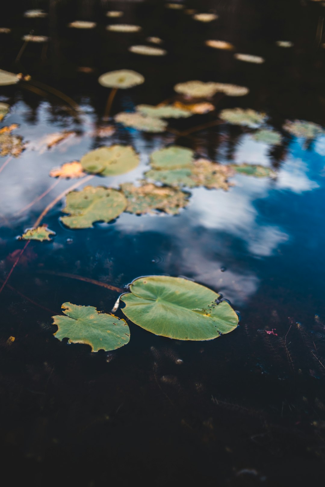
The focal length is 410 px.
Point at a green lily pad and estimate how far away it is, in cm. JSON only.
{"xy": [177, 308], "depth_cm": 66.2}
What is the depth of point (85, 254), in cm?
74.4
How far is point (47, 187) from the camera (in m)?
0.874
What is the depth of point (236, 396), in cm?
60.3
